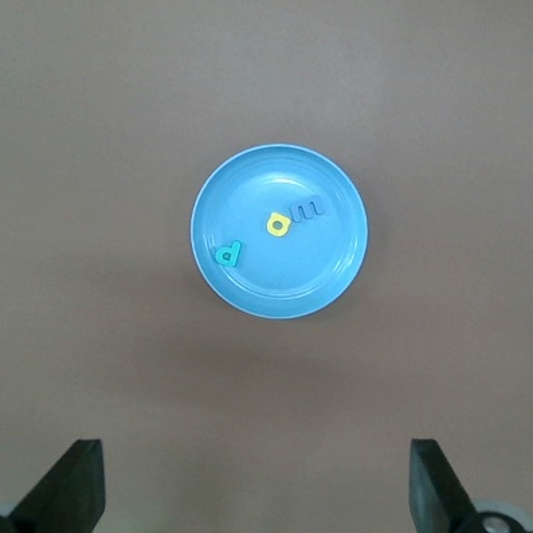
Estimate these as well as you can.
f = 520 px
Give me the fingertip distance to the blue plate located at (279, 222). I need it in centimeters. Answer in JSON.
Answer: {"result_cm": 44.4}
